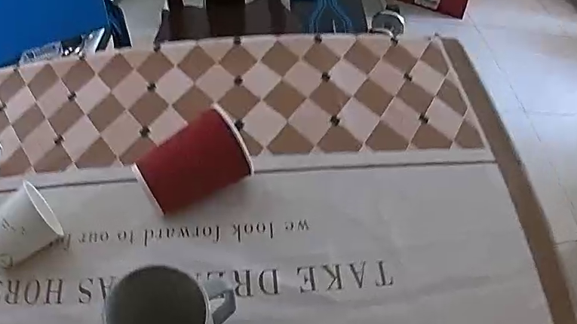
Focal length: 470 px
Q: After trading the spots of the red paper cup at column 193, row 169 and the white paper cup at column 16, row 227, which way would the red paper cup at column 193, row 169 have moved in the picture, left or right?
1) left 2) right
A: 1
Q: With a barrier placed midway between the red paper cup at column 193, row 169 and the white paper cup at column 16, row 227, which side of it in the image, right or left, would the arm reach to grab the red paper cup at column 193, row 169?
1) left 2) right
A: 2
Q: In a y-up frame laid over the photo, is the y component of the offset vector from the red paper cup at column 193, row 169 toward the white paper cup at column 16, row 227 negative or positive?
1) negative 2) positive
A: 1
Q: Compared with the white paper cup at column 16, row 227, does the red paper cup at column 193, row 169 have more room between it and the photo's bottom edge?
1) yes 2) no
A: 1
